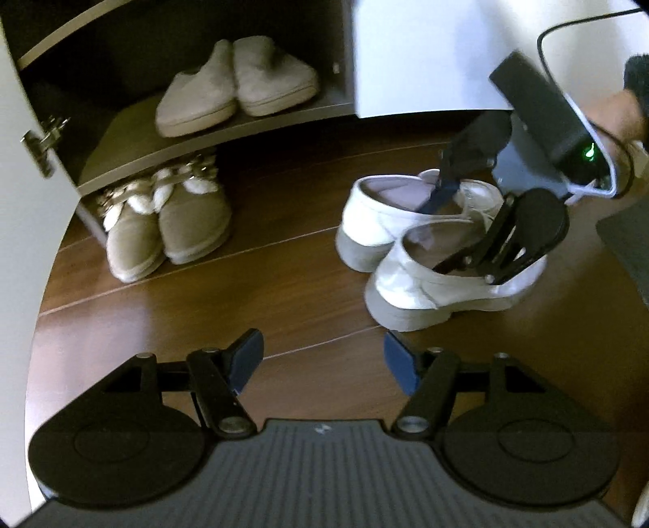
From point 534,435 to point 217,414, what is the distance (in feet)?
0.24

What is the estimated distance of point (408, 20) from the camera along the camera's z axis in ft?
0.92

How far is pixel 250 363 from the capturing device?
0.374 feet

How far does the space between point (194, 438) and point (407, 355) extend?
0.249 ft

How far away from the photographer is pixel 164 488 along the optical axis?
0.04 metres

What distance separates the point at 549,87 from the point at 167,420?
225mm

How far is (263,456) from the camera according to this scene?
51mm

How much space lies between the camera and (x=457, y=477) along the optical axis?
0.04 m

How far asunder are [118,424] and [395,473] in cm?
6.2

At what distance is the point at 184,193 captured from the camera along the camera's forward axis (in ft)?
1.16

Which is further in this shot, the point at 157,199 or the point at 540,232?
the point at 157,199

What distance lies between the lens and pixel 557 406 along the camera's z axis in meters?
0.06

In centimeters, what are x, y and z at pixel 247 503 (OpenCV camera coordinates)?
(-1.3, 3.9, 3.8)

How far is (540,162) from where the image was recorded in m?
0.17

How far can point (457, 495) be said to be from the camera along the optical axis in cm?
3.8

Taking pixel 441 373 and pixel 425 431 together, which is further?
pixel 441 373

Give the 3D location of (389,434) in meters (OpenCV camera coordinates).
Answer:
(0.013, 0.036, 0.059)

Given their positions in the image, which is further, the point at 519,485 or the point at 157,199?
the point at 157,199

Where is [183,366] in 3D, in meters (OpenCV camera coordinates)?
(-0.049, 0.033, 0.090)

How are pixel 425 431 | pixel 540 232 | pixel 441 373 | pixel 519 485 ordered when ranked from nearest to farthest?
pixel 519 485 < pixel 425 431 < pixel 441 373 < pixel 540 232

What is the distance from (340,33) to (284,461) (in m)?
0.41

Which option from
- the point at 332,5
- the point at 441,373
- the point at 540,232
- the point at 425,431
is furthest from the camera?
the point at 332,5

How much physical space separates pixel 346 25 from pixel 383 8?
0.05m
